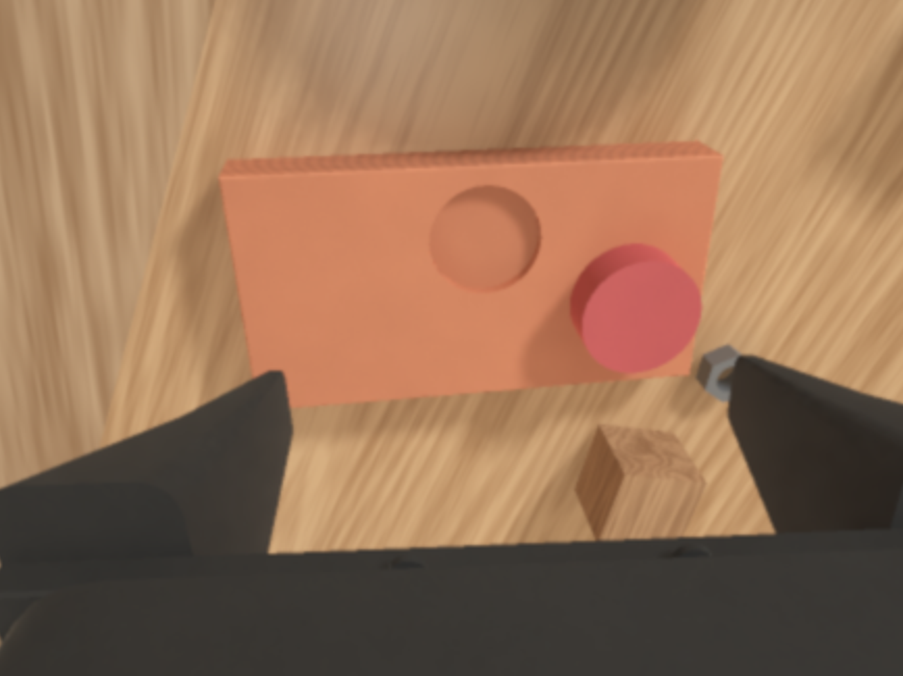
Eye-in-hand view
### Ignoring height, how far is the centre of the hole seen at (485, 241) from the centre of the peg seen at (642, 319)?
4.7cm

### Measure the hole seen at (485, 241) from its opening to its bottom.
0.4cm

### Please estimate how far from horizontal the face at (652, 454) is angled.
90°

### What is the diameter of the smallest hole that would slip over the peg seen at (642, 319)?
3.5cm

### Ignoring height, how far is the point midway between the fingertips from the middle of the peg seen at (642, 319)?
5.0cm

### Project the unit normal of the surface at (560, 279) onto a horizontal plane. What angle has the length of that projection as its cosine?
89°

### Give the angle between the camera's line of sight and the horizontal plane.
62°

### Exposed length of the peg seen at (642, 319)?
1.3cm

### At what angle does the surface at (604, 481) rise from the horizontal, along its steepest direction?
90°

